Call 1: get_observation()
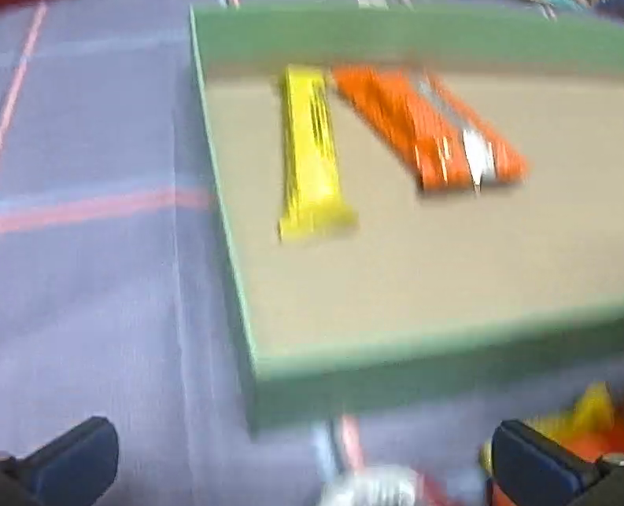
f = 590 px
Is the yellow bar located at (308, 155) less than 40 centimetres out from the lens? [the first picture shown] yes
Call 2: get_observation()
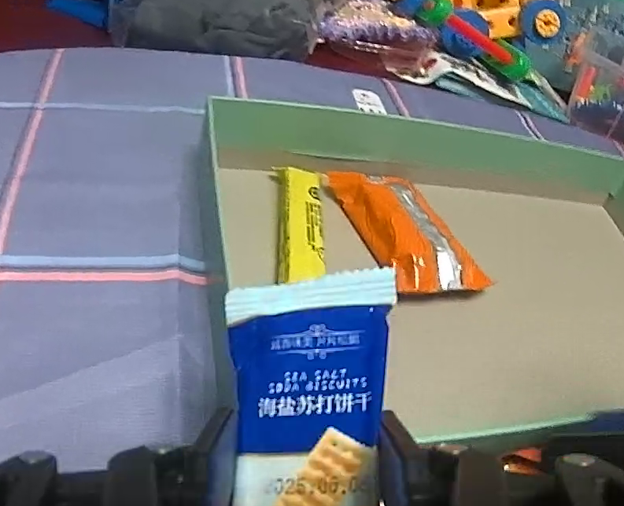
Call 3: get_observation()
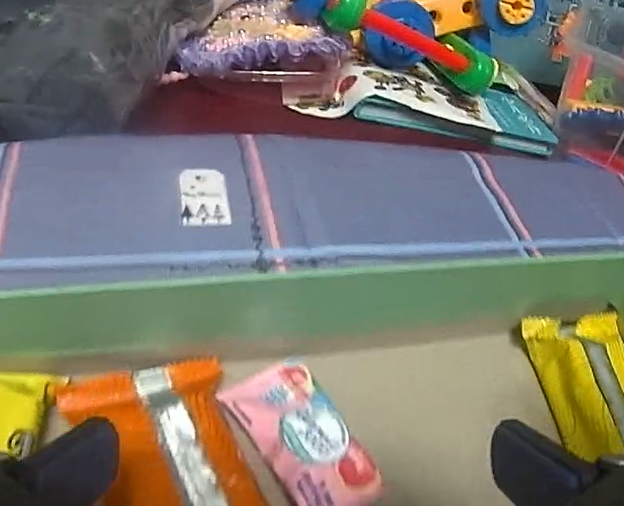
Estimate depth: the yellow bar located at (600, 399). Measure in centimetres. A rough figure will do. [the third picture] roughly 25 centimetres
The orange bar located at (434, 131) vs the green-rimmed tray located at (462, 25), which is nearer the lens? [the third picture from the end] the orange bar
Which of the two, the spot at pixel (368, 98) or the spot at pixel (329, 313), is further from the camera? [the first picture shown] the spot at pixel (368, 98)
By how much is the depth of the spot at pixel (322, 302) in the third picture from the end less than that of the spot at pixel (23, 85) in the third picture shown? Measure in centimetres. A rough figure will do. 8 centimetres
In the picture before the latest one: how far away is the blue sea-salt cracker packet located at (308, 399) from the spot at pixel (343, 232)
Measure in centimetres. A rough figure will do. roughly 25 centimetres
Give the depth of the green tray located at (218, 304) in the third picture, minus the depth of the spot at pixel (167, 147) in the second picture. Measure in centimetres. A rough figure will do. -18 centimetres
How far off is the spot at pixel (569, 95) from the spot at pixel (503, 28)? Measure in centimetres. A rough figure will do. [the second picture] roughly 17 centimetres
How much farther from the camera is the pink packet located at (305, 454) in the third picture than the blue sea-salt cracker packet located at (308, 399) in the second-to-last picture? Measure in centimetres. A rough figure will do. 8 centimetres
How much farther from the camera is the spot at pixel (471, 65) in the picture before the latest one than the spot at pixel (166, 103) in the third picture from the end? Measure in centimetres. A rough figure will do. 39 centimetres
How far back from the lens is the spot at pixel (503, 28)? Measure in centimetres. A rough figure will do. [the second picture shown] roughly 75 centimetres
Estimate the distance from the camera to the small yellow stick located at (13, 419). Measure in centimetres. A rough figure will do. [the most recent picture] roughly 19 centimetres
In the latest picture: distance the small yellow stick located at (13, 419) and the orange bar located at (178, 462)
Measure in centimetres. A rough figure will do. roughly 7 centimetres
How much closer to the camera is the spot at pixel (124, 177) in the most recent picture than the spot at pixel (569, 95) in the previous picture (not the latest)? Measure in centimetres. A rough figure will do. 49 centimetres
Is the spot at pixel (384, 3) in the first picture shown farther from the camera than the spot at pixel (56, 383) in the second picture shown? yes
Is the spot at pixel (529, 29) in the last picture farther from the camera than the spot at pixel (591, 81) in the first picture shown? yes
